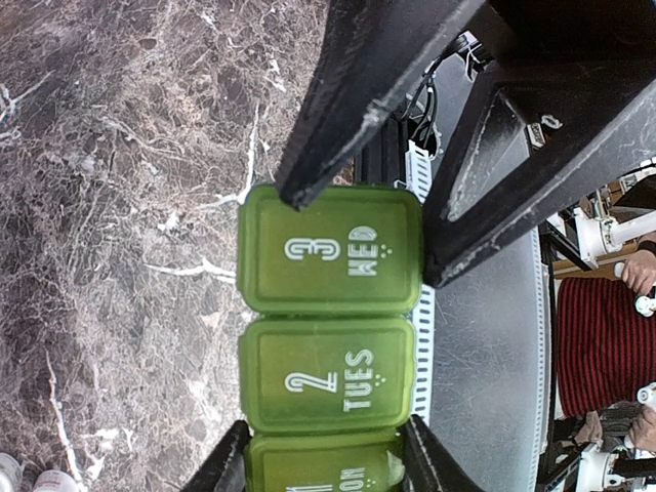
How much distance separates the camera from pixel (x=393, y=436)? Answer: 3.1 inches.
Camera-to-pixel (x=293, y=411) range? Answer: 2.9 inches.
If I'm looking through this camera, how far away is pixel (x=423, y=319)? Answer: 14.9 inches.
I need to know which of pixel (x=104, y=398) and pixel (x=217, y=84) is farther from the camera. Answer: Pixel (x=217, y=84).
